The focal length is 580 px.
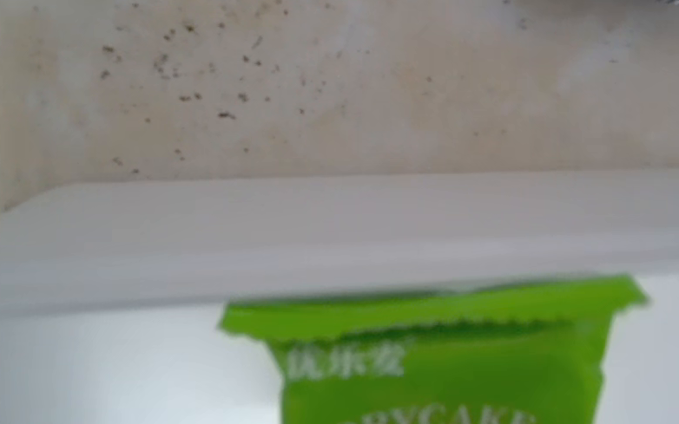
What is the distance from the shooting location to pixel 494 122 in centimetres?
13.0

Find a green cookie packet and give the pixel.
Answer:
(439, 397)

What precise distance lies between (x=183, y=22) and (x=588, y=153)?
0.312 ft

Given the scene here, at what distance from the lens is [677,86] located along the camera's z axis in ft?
0.43

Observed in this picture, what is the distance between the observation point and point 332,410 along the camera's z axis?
2.71 inches

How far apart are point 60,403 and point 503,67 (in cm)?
11.5

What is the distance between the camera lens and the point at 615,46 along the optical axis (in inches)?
4.99

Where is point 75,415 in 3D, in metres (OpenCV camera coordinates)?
(-0.053, 0.038, 0.133)

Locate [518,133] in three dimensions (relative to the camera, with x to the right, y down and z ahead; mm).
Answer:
(42, -17, 131)

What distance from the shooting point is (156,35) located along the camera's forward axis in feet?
0.39

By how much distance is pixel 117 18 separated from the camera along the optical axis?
117mm

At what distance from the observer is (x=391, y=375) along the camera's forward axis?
6.8cm

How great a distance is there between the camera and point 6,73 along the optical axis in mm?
119
